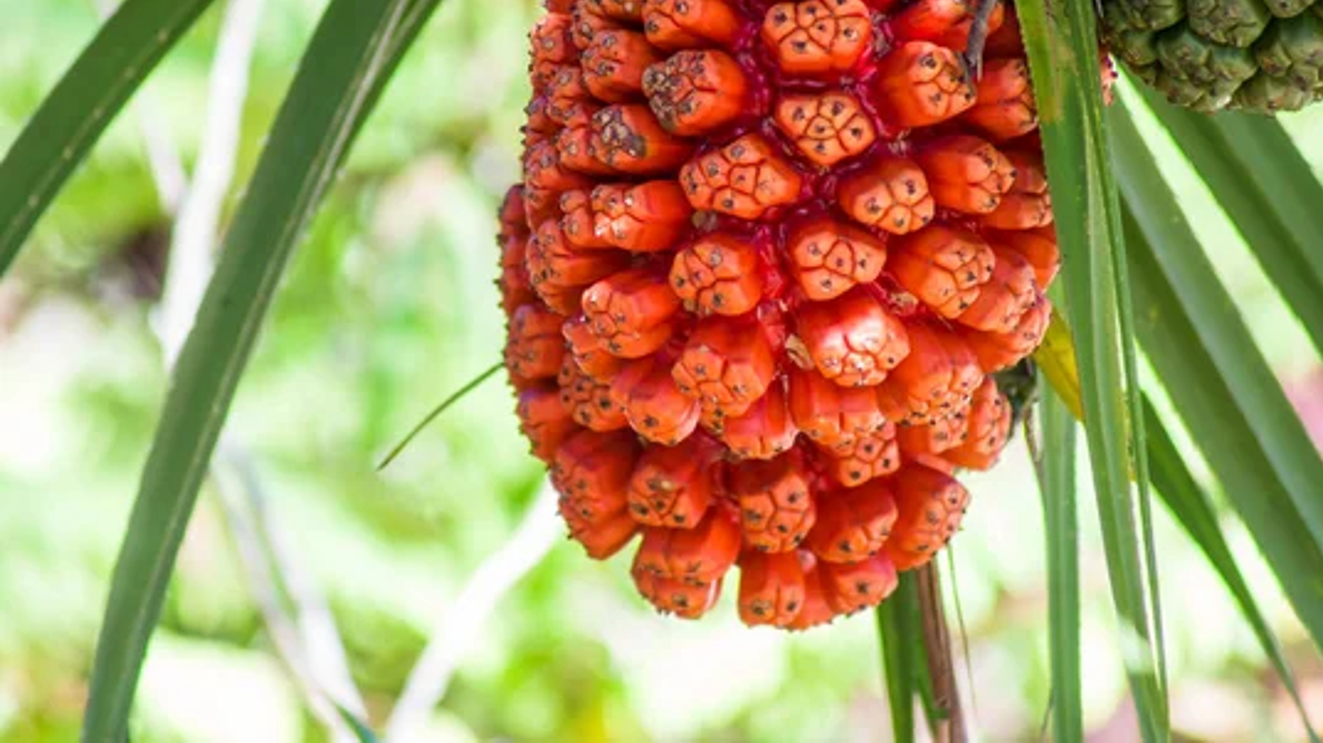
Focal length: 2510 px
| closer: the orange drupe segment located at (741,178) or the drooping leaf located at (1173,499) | The orange drupe segment. |
